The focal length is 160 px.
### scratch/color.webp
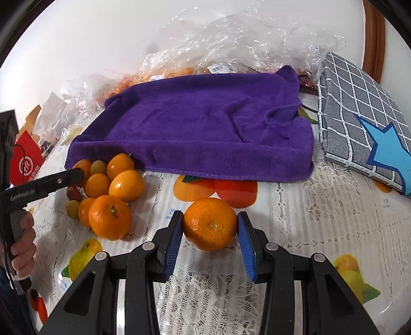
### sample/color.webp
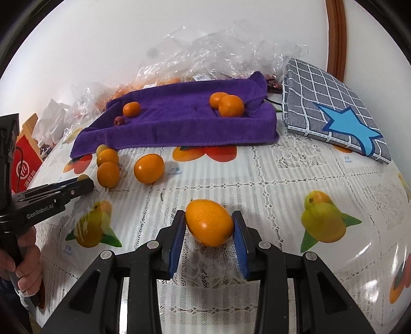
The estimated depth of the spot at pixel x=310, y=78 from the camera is 27.9 centimetres.
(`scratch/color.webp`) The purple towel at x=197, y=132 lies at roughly 20.9 centimetres from the camera.
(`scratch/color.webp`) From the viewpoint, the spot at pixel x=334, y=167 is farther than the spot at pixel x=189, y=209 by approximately 3.2 centimetres.
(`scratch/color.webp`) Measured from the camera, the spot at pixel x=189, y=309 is 8.6 centimetres away.
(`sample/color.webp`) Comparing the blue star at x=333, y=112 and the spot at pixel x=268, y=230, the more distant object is the blue star at x=333, y=112.
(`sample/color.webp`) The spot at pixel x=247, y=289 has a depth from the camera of 9.1 centimetres.
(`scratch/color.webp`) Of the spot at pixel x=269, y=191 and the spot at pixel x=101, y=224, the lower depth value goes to the spot at pixel x=101, y=224.
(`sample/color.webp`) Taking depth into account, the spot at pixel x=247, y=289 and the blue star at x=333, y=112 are 32.6 centimetres apart.
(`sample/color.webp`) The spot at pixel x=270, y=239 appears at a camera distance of 11.7 centimetres.
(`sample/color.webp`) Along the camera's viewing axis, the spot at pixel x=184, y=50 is 36.4 centimetres out.
